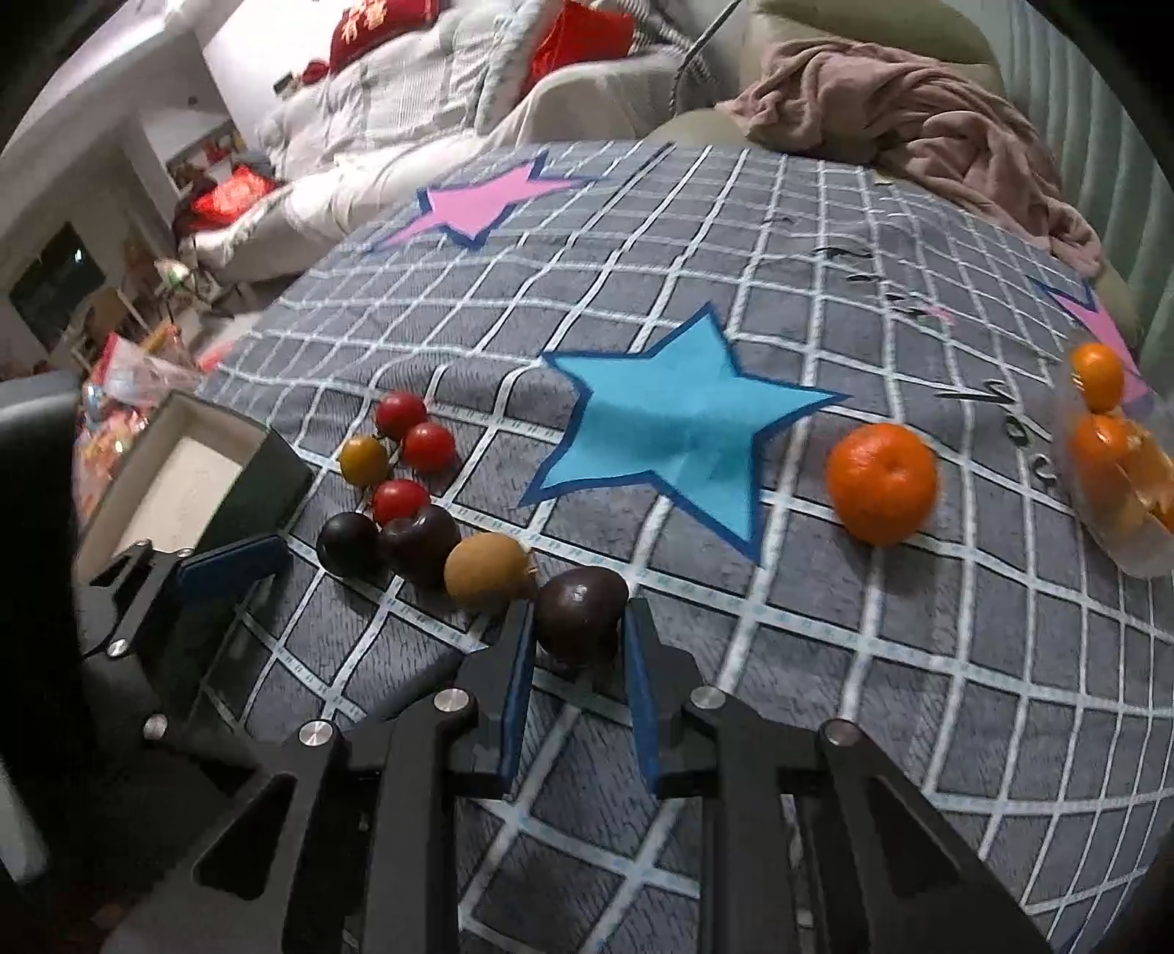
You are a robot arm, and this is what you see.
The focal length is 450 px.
**To drag the tan fruit at pixel (489,571) away from the blue star, should I pull it leftward in the picture?**
Yes

**Trimming a strip off just one side edge, which side, right or left, would you crop to cut out the loose orange at pixel (881,481) but keep the dark purple fruit at pixel (580,613)?**
Right

**An arm moving in from the image's right side grabs the first object it reaches horizontally. Which is it, the tan fruit at pixel (489,571) or the loose orange at pixel (881,481)?**
The loose orange

